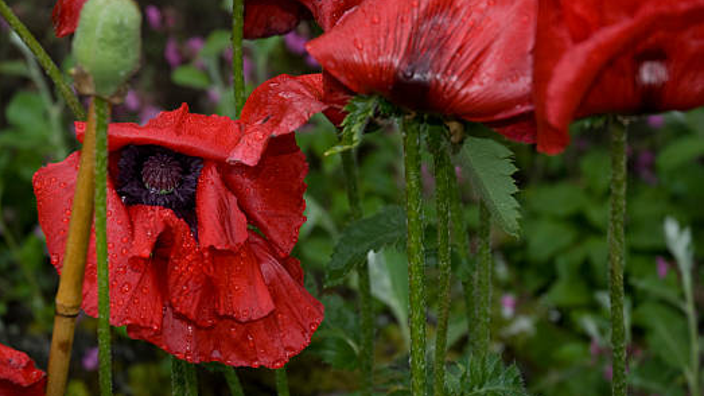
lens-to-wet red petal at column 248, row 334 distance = 23 inches
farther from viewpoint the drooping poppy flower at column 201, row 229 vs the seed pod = The drooping poppy flower
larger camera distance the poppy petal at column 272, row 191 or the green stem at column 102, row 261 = The poppy petal
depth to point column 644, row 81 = 20 inches
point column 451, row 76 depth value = 21 inches
